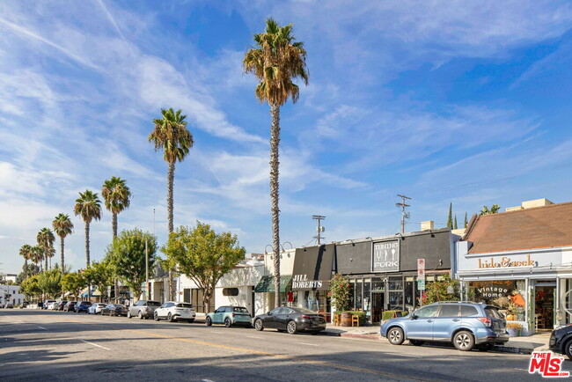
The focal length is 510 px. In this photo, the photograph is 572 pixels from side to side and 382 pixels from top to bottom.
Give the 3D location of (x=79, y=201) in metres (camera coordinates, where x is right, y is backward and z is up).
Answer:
(-26.52, -65.38, -1.30)

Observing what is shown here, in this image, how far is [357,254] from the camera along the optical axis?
3150 cm

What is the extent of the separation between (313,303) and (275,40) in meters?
17.1

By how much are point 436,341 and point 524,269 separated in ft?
23.2

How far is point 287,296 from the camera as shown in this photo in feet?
119

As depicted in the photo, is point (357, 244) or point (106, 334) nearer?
point (106, 334)

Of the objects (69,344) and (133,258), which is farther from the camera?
(133,258)

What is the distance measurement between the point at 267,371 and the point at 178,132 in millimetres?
34708

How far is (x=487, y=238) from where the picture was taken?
83.4 feet

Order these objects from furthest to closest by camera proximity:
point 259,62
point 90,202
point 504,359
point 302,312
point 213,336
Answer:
point 90,202
point 259,62
point 302,312
point 213,336
point 504,359

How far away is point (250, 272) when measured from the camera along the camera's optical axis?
39.6 m

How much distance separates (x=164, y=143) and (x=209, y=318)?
57.8 feet

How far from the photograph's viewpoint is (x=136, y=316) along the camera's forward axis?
43438mm

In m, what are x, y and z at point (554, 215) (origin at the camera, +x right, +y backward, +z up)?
(12.47, -23.59, -1.12)

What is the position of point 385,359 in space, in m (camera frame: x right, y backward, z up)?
(2.63, -13.49, -4.47)

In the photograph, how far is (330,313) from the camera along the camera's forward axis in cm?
3209

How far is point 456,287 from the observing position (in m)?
25.1

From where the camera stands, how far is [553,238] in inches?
888

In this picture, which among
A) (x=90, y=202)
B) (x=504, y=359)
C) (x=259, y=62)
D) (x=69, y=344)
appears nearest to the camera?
(x=504, y=359)

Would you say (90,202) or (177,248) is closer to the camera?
(177,248)

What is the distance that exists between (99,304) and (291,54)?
116 ft

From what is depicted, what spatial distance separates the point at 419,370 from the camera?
37.7ft

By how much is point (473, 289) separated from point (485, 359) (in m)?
11.2
